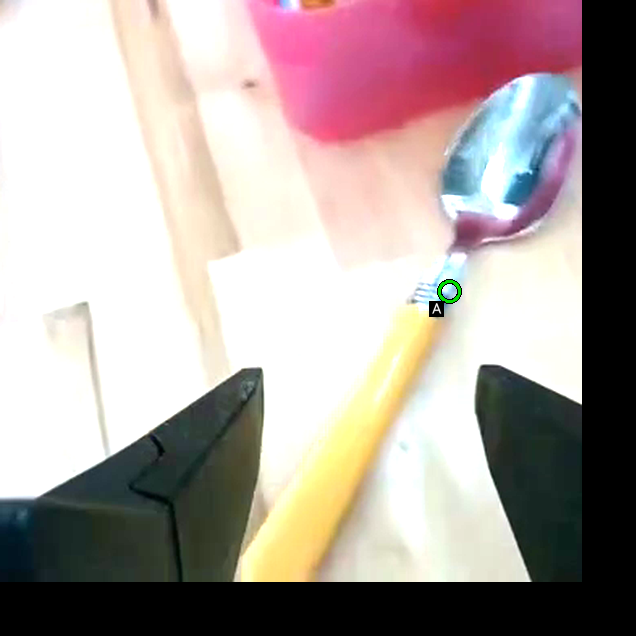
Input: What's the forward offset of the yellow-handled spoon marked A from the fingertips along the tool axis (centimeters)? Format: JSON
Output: {"result_cm": 6.8}
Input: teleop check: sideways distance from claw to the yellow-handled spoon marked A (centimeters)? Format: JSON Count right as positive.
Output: {"right_cm": 3.1}
